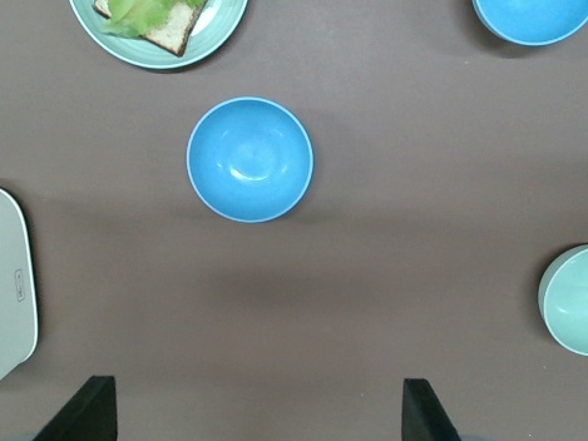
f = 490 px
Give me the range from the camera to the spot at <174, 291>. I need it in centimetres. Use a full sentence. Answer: Looking through the camera, the spot at <174, 291> is about 60.5 centimetres away.
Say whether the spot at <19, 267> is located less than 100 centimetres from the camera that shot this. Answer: Yep.
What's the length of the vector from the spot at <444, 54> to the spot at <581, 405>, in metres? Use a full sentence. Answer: distance from the spot at <444, 54> to the spot at <581, 405> is roughly 0.482 metres
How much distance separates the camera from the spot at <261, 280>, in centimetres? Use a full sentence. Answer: The estimated depth of the spot at <261, 280> from the camera is 60.0 centimetres.
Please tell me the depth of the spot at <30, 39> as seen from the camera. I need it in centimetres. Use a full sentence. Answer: The distance between the lens and the spot at <30, 39> is 54.1 centimetres.
